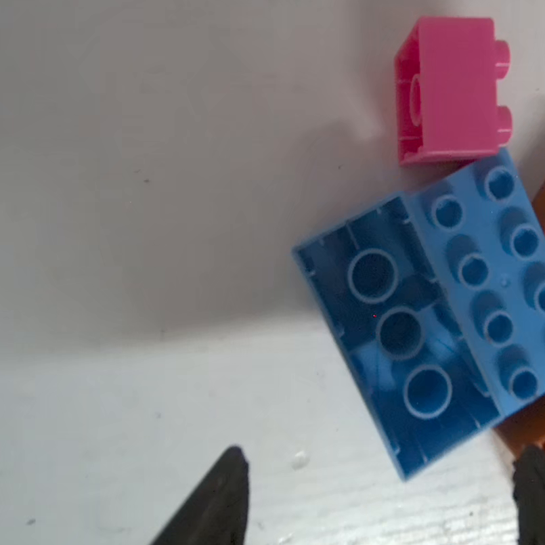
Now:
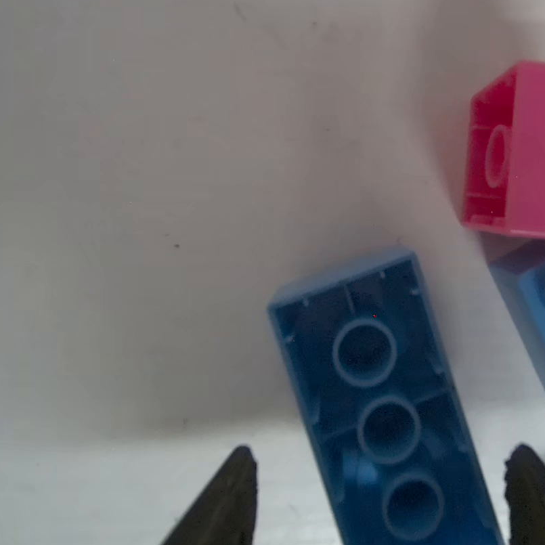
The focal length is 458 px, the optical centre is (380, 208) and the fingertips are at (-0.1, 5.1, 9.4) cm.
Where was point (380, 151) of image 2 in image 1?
[323, 103]
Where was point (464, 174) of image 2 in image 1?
[396, 122]
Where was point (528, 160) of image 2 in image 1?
[434, 96]
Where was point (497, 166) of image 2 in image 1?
[417, 109]
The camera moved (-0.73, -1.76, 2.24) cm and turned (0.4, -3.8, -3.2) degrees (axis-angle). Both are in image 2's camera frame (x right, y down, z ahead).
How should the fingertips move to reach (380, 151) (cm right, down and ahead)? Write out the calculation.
Same point in image 1: (323, 103)
Lens distortion: small, but non-square pixels can throw off triangulation
Depth by eye ≈ 11.6 cm
Right of the camera = (x − centre x) × depth / focal length = (380 − 380) × 11.6 / 458 = 0.0 cm
Down from the camera = (y − centre y) × depth / focal length = (151 − 208) × 11.6 / 458 = -1.4 cm
From the fingertips = (right, down, depth) − fingertips = (0.0, -1.4, 11.6) − (-0.1, 5.1, 9.4) = (0.1, -6.5, 2.2) cm
Between the fingers? no
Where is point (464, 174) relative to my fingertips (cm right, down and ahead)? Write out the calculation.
Same point in image 1: (396, 122)
Lens distortion: small, but non-square pixels can throw off triangulation
Depth by eye ≈ 11.8 cm
Right of the camera = (x − centre x) × depth / focal length = (464 − 380) × 11.8 / 458 = 2.2 cm
Down from the camera = (y − centre y) × depth / focal length = (174 − 208) × 11.8 / 458 = -0.9 cm
From the fingertips = (right, down, depth) − fingertips = (2.2, -0.9, 11.8) − (-0.1, 5.1, 9.4) = (2.3, -6.0, 2.4) cm
Between the fingers? no
